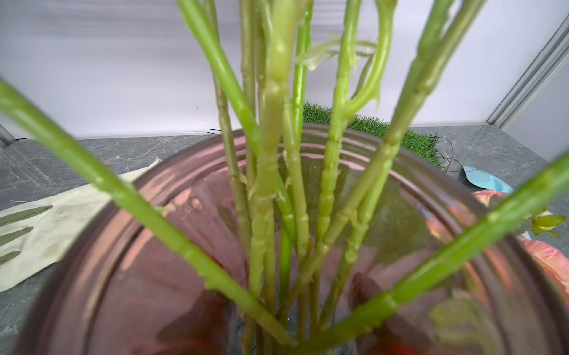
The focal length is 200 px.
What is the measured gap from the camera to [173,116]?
436 millimetres

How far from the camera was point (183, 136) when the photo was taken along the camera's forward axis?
0.43 metres

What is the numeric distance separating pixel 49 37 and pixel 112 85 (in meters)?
0.09

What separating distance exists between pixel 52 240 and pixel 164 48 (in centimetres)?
32.4

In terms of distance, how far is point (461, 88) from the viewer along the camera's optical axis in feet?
1.65

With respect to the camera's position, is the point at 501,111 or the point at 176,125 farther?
the point at 501,111

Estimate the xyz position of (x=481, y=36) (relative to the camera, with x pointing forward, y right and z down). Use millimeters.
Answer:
(432, 429, -284)

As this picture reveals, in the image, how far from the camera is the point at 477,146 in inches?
17.78

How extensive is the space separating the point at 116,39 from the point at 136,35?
1.34 inches

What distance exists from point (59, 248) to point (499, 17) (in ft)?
2.77

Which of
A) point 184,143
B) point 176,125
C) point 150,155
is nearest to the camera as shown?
point 150,155

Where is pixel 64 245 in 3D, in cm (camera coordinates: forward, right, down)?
(25.0, -27.8, 8.3)

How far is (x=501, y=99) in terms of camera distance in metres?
0.54

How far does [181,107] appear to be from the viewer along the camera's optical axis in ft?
1.41

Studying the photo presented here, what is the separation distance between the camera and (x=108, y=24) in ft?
1.07

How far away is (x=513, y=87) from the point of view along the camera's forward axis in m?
0.52

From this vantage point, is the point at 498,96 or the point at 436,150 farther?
the point at 498,96

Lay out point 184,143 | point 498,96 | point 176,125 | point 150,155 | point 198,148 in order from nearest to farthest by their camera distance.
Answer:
point 198,148
point 150,155
point 184,143
point 176,125
point 498,96

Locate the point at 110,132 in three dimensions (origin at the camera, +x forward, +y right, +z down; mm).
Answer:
(427, -376, -87)

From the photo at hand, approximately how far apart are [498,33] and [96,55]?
807 millimetres

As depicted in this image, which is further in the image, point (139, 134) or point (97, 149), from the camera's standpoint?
point (139, 134)

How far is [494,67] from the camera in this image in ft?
1.58

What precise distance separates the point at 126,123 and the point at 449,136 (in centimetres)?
73.3
